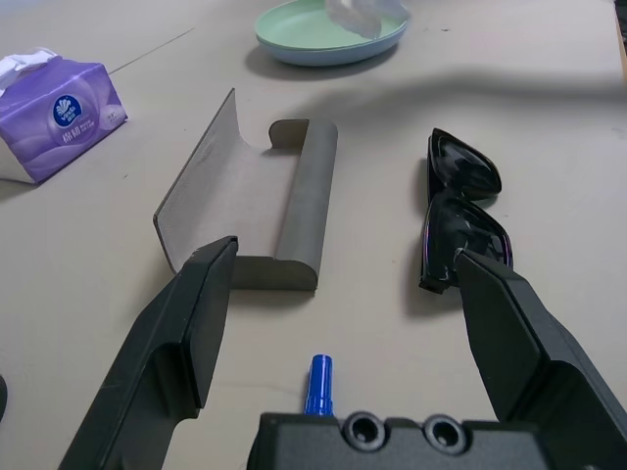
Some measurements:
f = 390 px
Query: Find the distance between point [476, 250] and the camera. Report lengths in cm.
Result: 21.9 cm
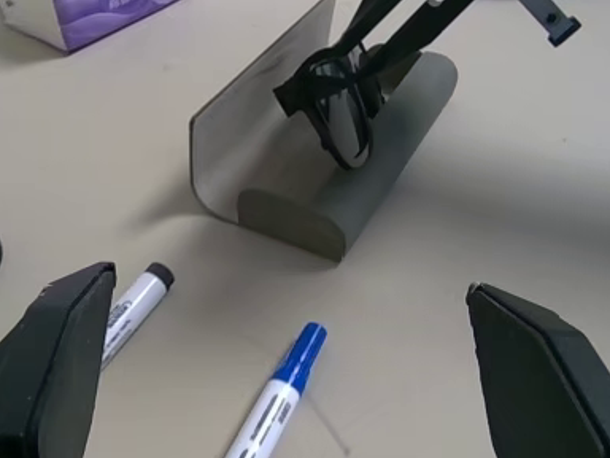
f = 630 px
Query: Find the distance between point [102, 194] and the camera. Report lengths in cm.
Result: 33.6 cm
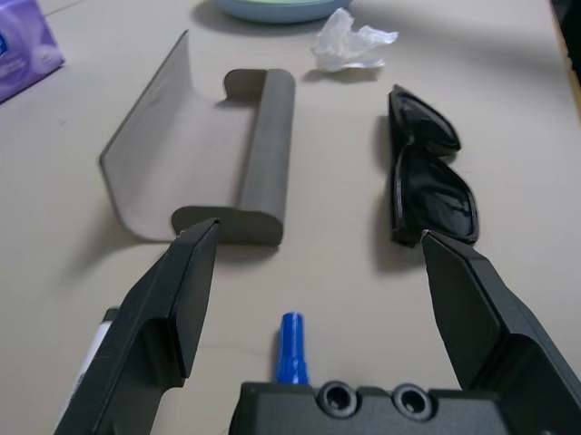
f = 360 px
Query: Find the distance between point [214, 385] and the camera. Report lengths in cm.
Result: 14.7 cm
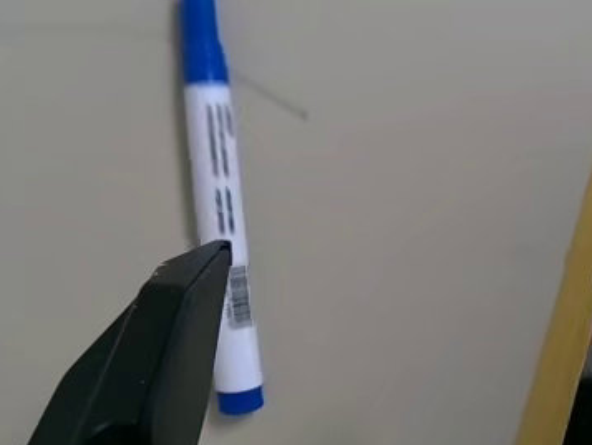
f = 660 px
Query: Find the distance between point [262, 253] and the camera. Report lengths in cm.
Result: 21.4 cm
